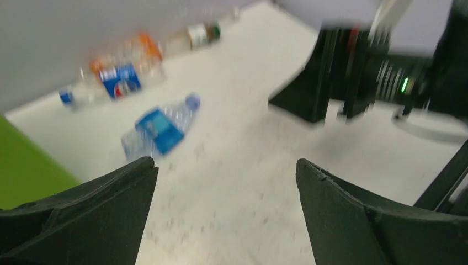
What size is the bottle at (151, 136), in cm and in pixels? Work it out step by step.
Actual span ≈ 20.8 cm
Endpoints: (126, 157), (199, 99)
Apparent span = √((199 - 126)² + (157 - 99)²) = 93 px
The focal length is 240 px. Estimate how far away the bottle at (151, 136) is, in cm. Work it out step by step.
Depth = focal length · actual span / apparent span = 240 · 20.8 / 93 = 53.7 cm
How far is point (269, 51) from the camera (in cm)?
67.6
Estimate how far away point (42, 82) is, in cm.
55.2
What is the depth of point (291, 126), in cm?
54.1
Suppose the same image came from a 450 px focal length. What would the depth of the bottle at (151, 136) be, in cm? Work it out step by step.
Depth = focal length · actual span / apparent span = 450 · 20.8 / 93 = 100.6 cm
